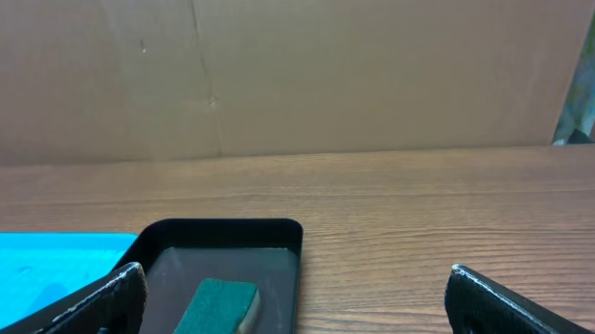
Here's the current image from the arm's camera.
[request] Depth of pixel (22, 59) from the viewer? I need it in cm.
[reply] 56.0 cm.
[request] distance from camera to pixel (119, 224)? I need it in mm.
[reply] 447 mm.
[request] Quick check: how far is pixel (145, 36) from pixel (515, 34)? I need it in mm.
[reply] 633 mm.
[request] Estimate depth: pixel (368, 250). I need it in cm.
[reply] 37.0 cm.
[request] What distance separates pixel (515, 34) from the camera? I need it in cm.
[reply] 52.8 cm.
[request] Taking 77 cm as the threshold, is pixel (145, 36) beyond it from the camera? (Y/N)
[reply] N.
